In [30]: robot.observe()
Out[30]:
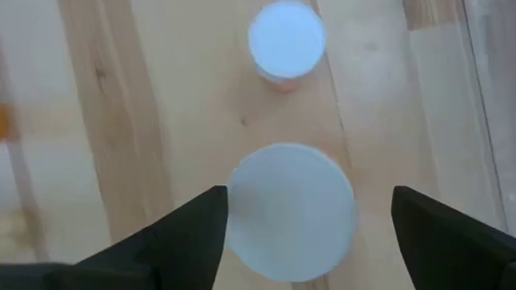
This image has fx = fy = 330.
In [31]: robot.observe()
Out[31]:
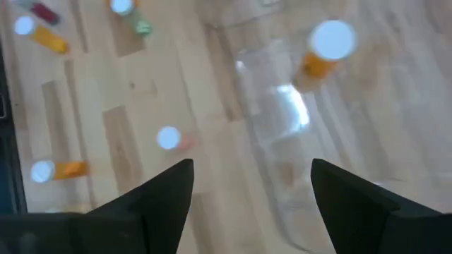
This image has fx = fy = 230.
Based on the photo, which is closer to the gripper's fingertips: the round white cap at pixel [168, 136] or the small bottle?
the round white cap
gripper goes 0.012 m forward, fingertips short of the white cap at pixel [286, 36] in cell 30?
yes
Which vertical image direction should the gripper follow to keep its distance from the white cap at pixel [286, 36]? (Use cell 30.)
down
